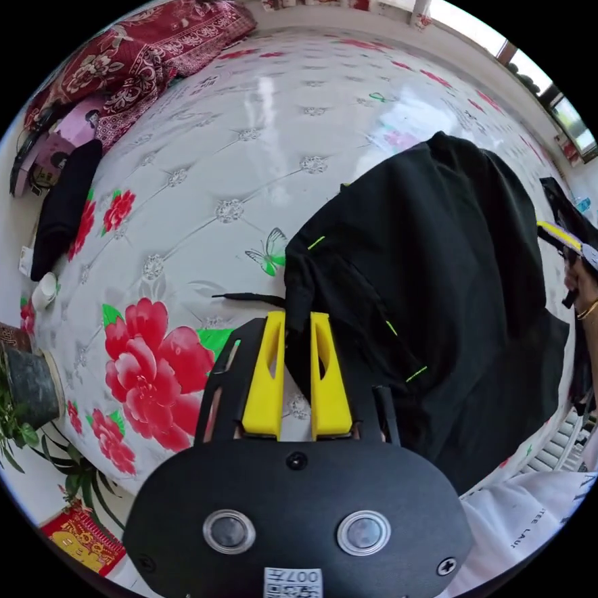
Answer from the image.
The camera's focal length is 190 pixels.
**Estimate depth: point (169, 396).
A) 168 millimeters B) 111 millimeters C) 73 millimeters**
A)

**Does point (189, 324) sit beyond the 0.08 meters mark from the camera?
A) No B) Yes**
B)

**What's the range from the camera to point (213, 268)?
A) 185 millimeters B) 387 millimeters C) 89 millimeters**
A)

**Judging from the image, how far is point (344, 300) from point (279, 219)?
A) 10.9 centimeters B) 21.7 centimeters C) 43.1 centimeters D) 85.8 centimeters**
A)

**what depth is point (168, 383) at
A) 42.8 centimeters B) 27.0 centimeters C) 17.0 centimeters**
C)

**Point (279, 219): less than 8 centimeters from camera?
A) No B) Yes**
A)

